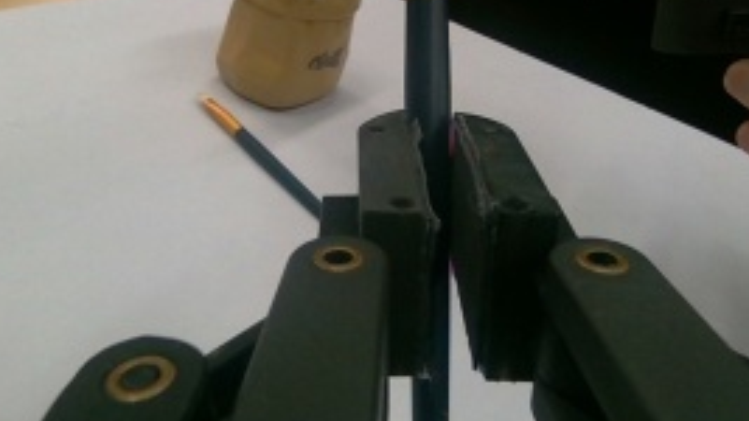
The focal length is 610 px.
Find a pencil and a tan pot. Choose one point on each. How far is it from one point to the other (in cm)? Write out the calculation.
Pencil: pixel (220, 113), depth ~ 34.2 cm
Tan pot: pixel (284, 37), depth ~ 34.8 cm
Difference across the image ~ 5.6 cm
Depth difference = 34.8 - 34.2 = 0.6 cm
Straight-line distance = sqrt(difference across the image**2 + depth difference**2) = sqrt(5.6**2 + 0.6**2) = 5.6 cm
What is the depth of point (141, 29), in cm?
41.8
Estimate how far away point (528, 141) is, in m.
0.418
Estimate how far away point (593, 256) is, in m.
0.075
